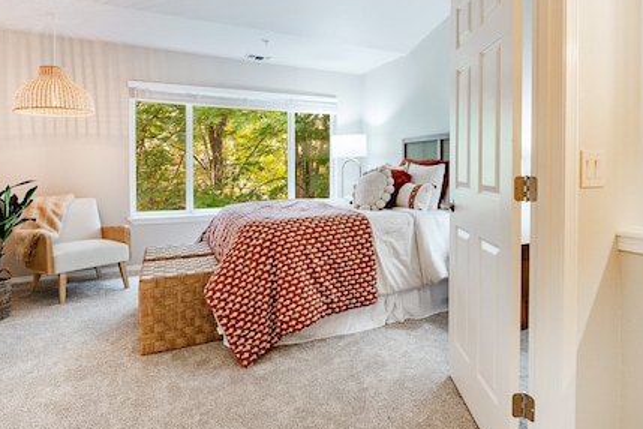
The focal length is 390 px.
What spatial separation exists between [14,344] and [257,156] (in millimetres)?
2989

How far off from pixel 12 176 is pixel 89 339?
2283mm

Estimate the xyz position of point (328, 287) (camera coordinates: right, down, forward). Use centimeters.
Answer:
(7, 45, 254)

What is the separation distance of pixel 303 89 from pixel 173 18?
75.9 inches

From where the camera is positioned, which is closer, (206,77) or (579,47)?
(579,47)

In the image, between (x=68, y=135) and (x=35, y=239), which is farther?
(x=68, y=135)

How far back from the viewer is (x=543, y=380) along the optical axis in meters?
1.23

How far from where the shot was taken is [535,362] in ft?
4.12

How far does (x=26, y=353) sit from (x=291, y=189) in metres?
3.12

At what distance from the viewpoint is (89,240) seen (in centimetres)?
396

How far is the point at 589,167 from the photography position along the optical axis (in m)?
1.14

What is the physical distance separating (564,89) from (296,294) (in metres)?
1.83

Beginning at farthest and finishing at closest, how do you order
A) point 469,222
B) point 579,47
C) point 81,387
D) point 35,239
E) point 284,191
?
point 284,191, point 35,239, point 81,387, point 469,222, point 579,47

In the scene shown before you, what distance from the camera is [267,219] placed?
2.63 metres

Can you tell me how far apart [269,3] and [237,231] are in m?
1.88

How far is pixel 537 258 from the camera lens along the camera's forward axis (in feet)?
3.97

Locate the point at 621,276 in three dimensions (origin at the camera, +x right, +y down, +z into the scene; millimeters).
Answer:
(1050, 220, 1244)

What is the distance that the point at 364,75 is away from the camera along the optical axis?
5300 mm

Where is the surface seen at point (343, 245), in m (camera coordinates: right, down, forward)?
(0.17, 0.19, 2.61)

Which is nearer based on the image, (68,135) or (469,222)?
(469,222)

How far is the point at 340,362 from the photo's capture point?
231 centimetres

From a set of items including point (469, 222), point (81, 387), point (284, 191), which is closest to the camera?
point (469, 222)

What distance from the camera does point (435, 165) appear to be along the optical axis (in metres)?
3.26
